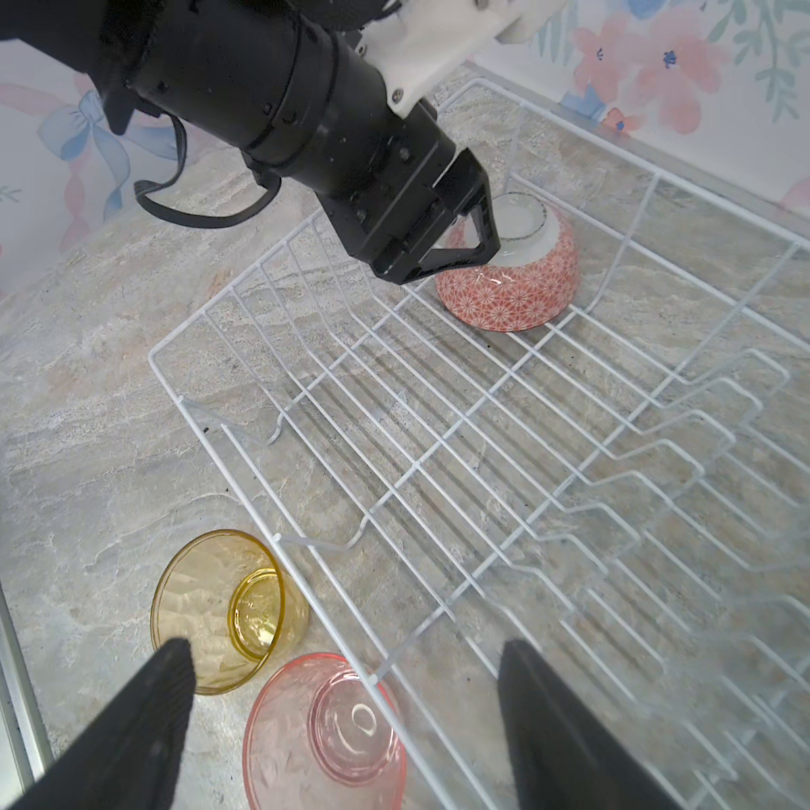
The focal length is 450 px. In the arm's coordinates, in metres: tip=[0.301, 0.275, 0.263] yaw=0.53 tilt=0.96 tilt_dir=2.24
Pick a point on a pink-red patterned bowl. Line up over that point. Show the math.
Pink-red patterned bowl: at (511, 293)
Going straight down, the gripper lands at: (408, 657)
Error right in the image ≈ 0.097 m
Error up in the image ≈ 0.227 m
Image right, in the arm's axes = (cos(yaw), sin(yaw)) = (cos(0.53), sin(0.53)) = (0.863, 0.506)
Image up, in the arm's axes = (-sin(yaw), cos(yaw)) = (-0.506, 0.863)
Move = error right × image right + error up × image up = 0.097 × (0.863, 0.506) + 0.227 × (-0.506, 0.863) = (-0.031, 0.245) m
Goal = tip + move = (0.301, 0.275) + (-0.031, 0.245) = (0.270, 0.520) m
Distance to move = √((-0.031)² + 0.245²) = 0.247 m
Lined up before moving (within 0.02 m)? 0.247 ≥ 0.02, so no
